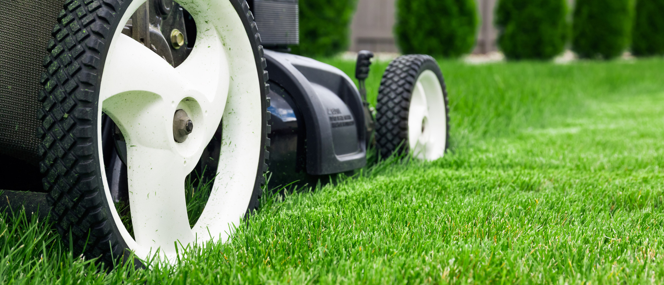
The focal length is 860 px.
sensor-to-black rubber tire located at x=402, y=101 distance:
1.47 meters
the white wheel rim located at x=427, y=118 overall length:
0.17 meters
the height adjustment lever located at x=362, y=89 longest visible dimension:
0.16 meters
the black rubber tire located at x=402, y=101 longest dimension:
0.19 meters
